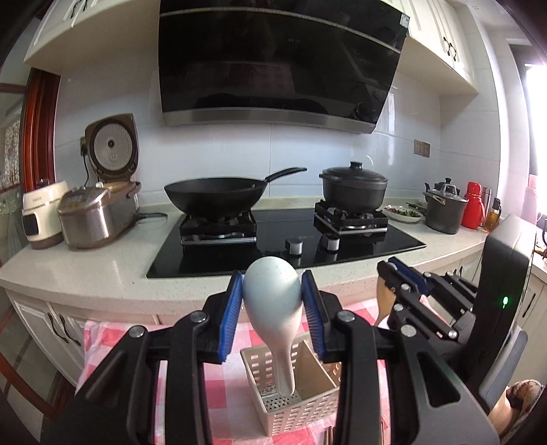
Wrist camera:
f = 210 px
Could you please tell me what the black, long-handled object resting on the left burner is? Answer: It is a wok-style frying pan.
I'd like the distance from the camera to the spot at pixel (245,281). Answer: 4.7 inches
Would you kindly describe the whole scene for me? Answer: A kitchen counter with a black hob, cookware and appliances runs along a white tiled wall, beneath a dark range hood. In front of it, black robot arms reach over a pink checkered cloth, and blue gripper fingers are by a white utensil above an open white container.
depth of the hob at (274,246) Answer: 22.0 inches
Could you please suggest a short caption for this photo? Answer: Robot arms at work in a kitchen
For this image, determine the depth of the range hood at (284,65). Answer: 23.0 inches
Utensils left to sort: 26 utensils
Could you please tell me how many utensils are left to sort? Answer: There are 26 utensils left to sort.
Please tell me the depth of the spot at pixel (411,77) as seen from the camera. Answer: 33.7 inches
